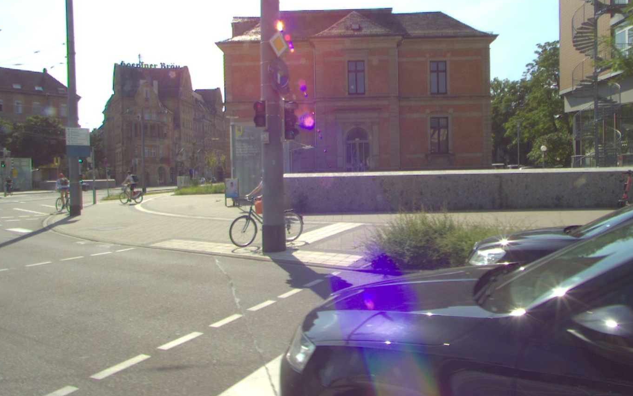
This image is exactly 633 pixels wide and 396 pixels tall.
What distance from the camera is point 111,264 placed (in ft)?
29.8

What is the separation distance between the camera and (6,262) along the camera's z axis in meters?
9.48

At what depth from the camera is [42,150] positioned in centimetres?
7696

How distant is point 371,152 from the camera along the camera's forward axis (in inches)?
1311

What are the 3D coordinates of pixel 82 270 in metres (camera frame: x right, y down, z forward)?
(-4.21, 1.25, 8.44)

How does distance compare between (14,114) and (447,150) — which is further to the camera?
(14,114)

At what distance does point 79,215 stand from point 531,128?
5971cm

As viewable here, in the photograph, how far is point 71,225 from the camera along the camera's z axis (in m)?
16.5

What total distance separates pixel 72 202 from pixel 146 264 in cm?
1395

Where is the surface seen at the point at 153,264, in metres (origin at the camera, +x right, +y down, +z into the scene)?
(-3.15, 1.22, 9.03)

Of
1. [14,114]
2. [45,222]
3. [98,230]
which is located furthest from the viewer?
[14,114]

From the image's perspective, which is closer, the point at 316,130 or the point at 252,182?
the point at 252,182

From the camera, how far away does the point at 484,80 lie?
3327 centimetres

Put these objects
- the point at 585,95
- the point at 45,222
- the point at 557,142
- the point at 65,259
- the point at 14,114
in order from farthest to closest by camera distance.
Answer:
the point at 14,114 → the point at 557,142 → the point at 585,95 → the point at 45,222 → the point at 65,259

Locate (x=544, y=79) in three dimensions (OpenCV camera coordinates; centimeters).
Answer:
(2960, -1473, 5772)

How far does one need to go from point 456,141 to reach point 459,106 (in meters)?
2.51

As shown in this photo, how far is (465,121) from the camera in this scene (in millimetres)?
33510

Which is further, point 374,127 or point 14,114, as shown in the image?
point 14,114

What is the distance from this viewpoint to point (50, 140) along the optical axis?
75082 mm

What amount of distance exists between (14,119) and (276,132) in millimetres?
84195

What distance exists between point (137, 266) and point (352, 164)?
31.2 meters

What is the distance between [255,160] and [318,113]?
9389 millimetres

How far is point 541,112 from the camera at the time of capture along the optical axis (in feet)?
192
